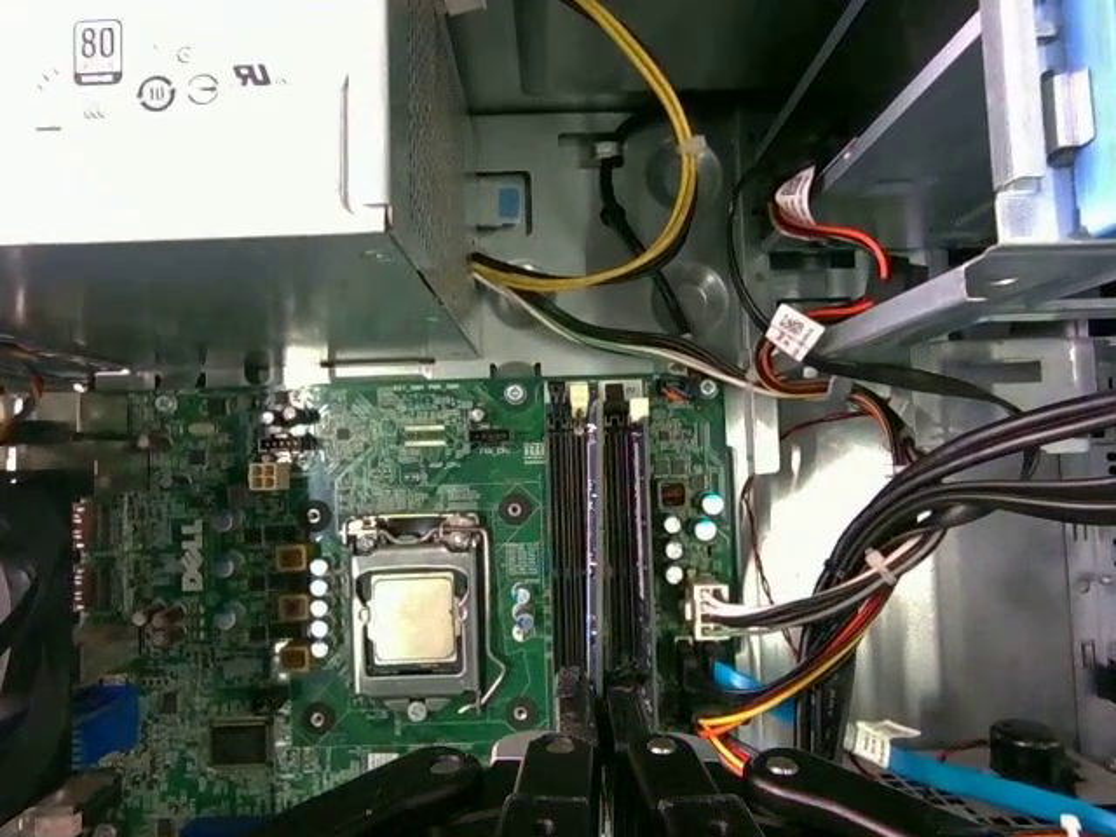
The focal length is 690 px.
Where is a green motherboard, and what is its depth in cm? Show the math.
Position in the image: (227, 565)
Opposite edges: (84, 617), (551, 597)
Apparent span = sqrt((551 - 84)**2 + (617 - 597)**2) = 467 px
Actual span ~ 17.1 cm
Depth = focal length * actual span / apparent span = 690 * 17.1 / 467 = 25.3 cm
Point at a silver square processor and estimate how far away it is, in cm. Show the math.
Position in the image: (412, 626)
Opposite edges: (413, 574), (413, 665)
Apparent span = 665 - 574 = 91 px
Actual span ~ 3.3 cm
Depth = focal length * actual span / apparent span = 690 * 3.3 / 91 = 25.0 cm
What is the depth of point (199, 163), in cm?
12.1
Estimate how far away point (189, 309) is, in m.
0.172
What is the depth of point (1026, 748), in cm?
23.6
